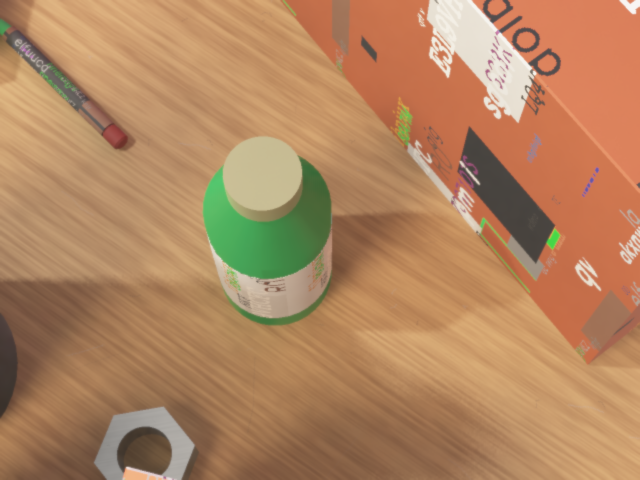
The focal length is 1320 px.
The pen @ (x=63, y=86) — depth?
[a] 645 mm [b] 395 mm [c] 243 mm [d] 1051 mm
a

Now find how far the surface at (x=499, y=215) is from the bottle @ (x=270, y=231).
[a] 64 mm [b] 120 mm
b

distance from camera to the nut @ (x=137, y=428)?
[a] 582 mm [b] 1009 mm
a

